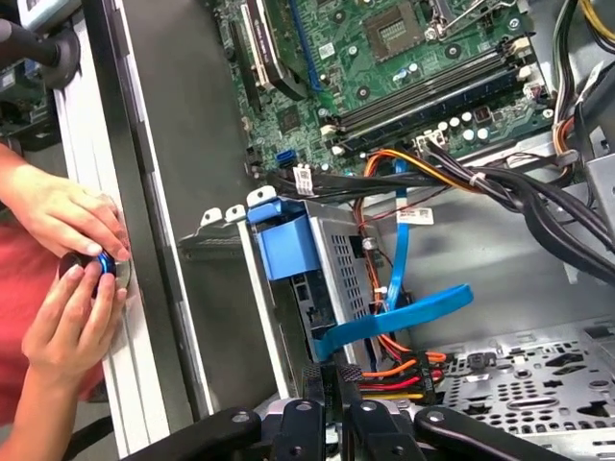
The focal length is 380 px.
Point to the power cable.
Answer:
(408, 385)

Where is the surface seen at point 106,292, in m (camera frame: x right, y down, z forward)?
(-0.227, 0.064, 0.430)

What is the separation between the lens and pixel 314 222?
0.201 m

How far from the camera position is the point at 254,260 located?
8.16 inches

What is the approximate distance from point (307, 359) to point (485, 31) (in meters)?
0.273

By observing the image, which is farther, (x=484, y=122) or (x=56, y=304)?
(x=56, y=304)

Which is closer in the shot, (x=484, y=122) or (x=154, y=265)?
(x=154, y=265)

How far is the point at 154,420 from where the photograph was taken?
1.462ft

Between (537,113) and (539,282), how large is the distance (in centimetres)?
12.5

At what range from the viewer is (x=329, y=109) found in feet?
1.116

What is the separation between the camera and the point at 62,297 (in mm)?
410

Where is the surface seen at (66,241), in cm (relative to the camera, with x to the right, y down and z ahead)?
(-27.1, 0.6, 42.8)

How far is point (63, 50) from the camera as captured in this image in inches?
20.26

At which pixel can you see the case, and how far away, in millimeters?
(500,274), 298 millimeters

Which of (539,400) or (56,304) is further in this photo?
(56,304)

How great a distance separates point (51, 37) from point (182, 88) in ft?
1.259

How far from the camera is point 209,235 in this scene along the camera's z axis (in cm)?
23.2

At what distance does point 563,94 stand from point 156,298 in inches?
11.69

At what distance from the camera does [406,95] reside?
304mm
